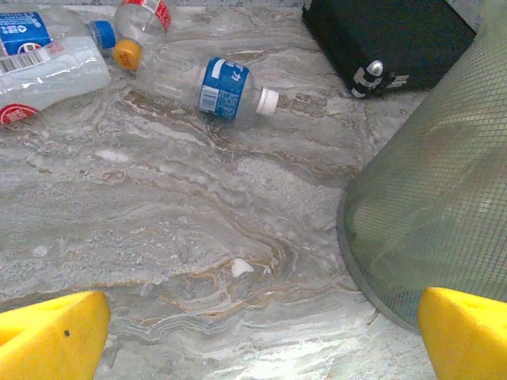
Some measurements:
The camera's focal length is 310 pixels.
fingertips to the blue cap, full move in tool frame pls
18.4 cm to the left, 8.4 cm up, 33.9 cm forward
